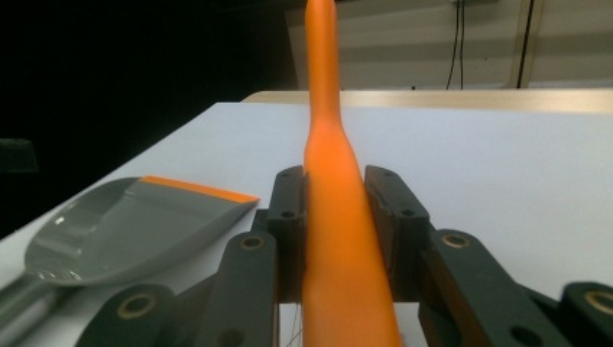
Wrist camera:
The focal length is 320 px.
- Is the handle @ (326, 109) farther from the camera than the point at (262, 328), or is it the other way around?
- The handle @ (326, 109).
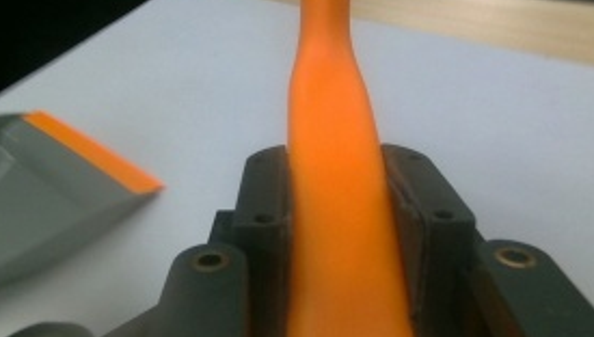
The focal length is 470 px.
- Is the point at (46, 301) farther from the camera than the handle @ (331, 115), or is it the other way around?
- The point at (46, 301).
